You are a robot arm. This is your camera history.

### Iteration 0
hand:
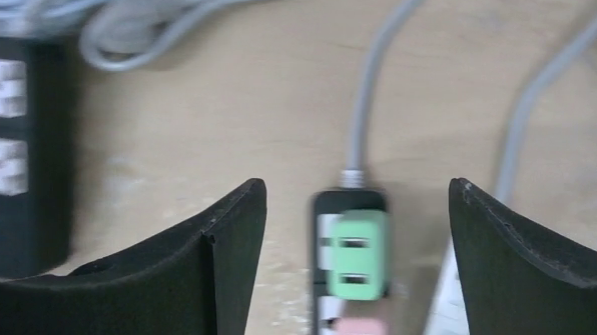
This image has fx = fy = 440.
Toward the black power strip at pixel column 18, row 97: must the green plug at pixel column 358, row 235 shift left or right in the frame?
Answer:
Left.
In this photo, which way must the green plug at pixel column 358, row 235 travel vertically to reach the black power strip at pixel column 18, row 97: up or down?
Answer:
Up.

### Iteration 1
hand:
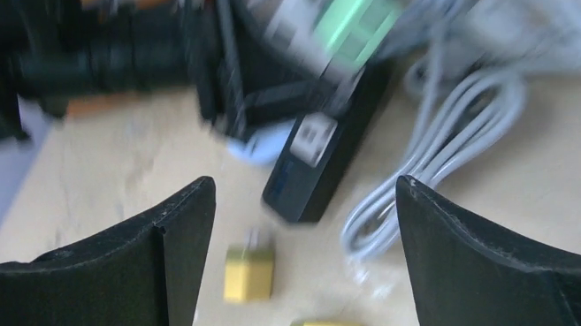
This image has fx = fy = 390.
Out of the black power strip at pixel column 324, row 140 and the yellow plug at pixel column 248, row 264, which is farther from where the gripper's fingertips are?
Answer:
The yellow plug.
